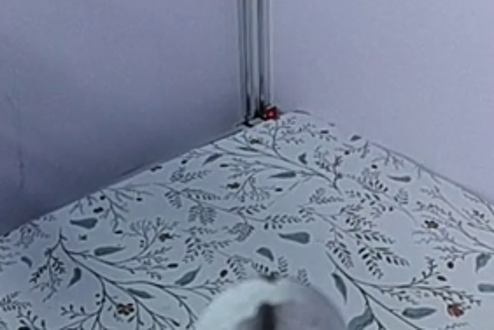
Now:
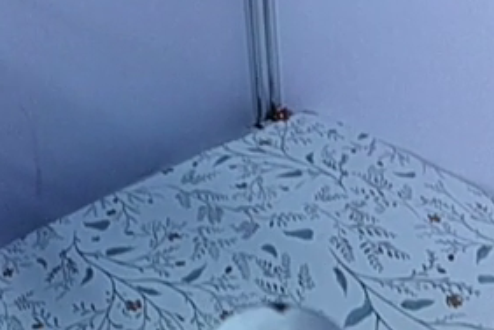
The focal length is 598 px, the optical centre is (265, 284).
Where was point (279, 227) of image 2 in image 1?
[274, 229]
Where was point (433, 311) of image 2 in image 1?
[435, 320]
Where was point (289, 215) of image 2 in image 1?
[284, 217]
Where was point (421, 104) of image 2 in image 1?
[418, 107]
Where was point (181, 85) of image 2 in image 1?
[170, 79]
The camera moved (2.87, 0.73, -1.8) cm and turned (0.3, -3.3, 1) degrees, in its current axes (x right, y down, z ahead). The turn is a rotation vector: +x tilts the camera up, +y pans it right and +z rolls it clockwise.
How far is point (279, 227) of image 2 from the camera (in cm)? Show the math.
Same point in image 1: (274, 229)
Lens distortion: small
With the camera's turn undone = (274, 229) rotated by (-0.3, 3.3, -1) degrees = (308, 232)
Disparity in x = 308 - 279 = 29 px
Pixels from centre = 308 - 265 = 43 px
Depth = (focal length * move right - pixels from centre * move ahead) / disparity = (598 * 2.87 - 43 * (-1.8)) / 29 = (1716.26 - (-77.4)) / 29 = 1793.66 / 29 = 61.9 cm
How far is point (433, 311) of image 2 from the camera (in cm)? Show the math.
Same point in image 1: (435, 320)
Lens distortion: too large to triangulate
Depth ~ 50.8 cm
